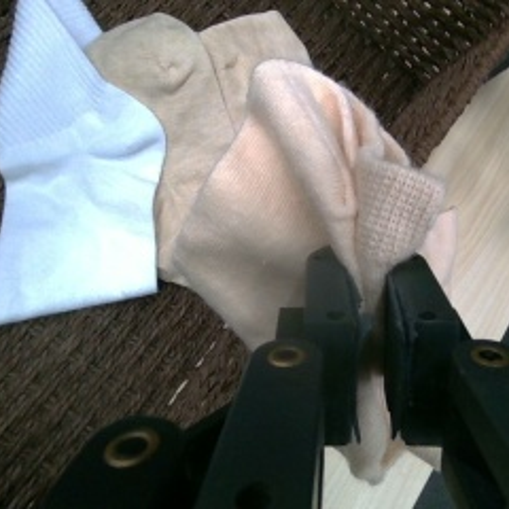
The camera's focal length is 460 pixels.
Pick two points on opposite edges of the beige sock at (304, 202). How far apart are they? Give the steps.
Real span ~ 6.9 cm
Endpoints: (223, 314), (371, 112)
Span in pixels = sqrt((371 - 223)**2 + (314 - 112)**2) = 250 px
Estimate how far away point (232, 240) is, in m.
0.119
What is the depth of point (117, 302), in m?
0.264
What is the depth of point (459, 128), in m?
0.368
